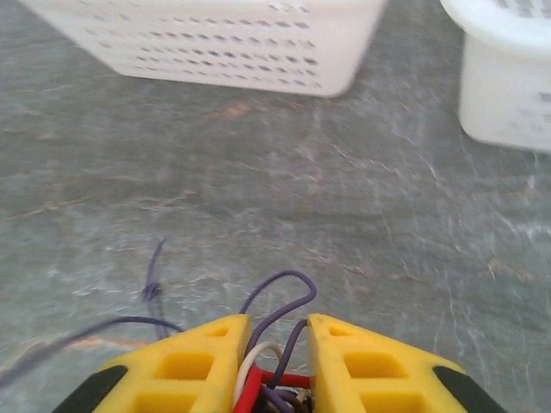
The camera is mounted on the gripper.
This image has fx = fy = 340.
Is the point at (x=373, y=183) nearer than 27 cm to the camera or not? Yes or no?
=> yes
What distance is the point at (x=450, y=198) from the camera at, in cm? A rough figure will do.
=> around 20 cm
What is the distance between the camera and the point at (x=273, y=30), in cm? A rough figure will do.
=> around 17 cm
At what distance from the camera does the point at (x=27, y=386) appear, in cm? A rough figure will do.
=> around 19 cm
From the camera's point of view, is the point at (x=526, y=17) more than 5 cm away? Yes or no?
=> yes
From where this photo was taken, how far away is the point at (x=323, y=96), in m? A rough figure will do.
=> around 0.24 m
